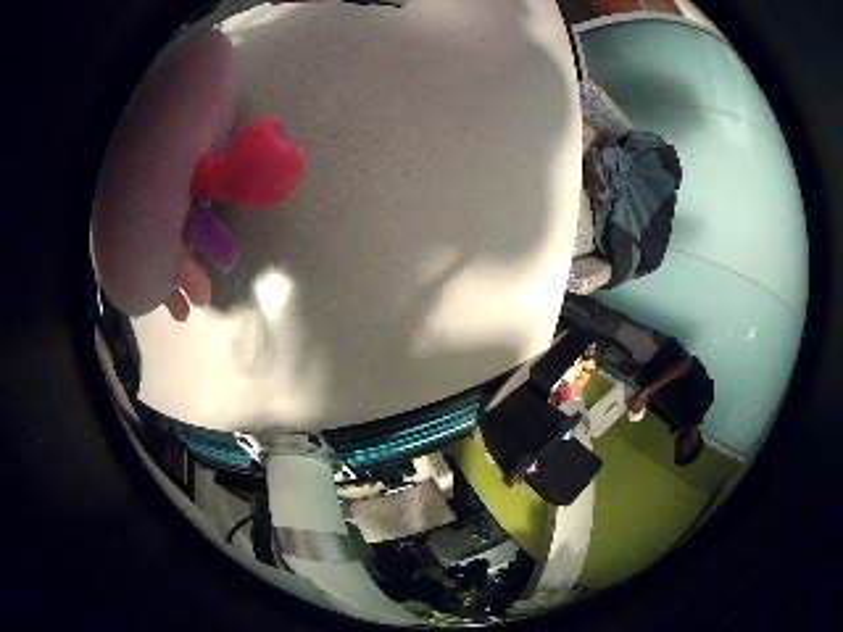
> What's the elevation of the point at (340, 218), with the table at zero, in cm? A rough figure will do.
0 cm
